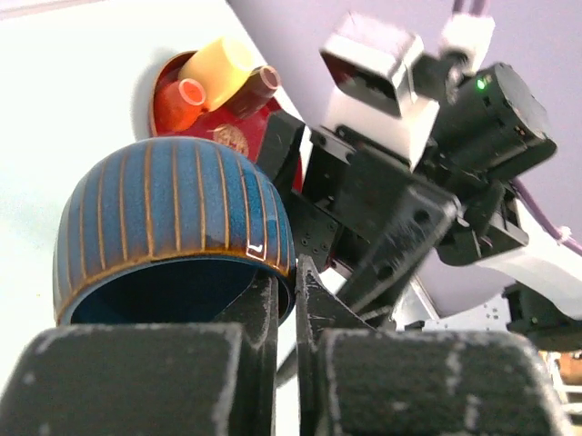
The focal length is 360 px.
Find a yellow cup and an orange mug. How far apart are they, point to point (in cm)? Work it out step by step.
Yellow cup: pixel (221, 67), depth ≈ 48.7 cm
Orange mug: pixel (178, 104), depth ≈ 47.4 cm
Offset across the image ≈ 7.7 cm
Depth offset = 48.7 − 47.4 = 1.3 cm
Distance = √(offset across the image² + depth offset²) = √(7.7² + 1.3²) = 7.8 cm
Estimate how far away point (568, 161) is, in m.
0.644
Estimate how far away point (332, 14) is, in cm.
68.2
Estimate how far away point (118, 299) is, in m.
0.145
